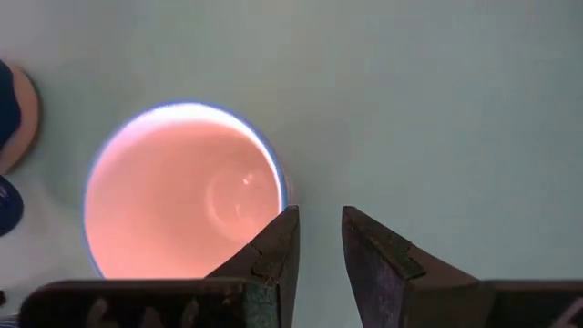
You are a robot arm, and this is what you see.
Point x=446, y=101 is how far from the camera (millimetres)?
207 mm

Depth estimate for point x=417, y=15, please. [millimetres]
214 mm

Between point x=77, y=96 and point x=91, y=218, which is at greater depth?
point x=77, y=96

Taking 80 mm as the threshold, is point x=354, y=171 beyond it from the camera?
yes

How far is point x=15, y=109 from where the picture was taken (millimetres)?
215 mm

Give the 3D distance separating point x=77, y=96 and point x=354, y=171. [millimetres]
230 mm

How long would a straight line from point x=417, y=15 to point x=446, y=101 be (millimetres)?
67 mm

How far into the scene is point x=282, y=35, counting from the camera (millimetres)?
224 mm

